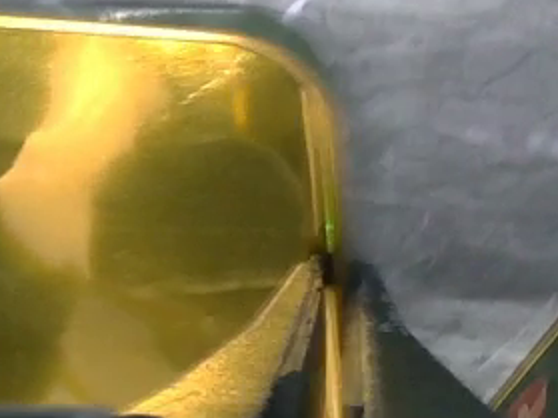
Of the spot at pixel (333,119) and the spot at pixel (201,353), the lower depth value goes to the spot at pixel (333,119).
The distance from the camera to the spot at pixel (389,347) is 99 mm.
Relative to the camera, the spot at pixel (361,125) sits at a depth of 130 mm.
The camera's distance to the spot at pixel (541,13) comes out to 113 mm.
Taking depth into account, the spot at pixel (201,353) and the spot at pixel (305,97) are 62 mm apart.
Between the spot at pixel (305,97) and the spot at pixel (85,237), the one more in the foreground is the spot at pixel (305,97).
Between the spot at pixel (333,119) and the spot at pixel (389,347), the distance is 44 mm.
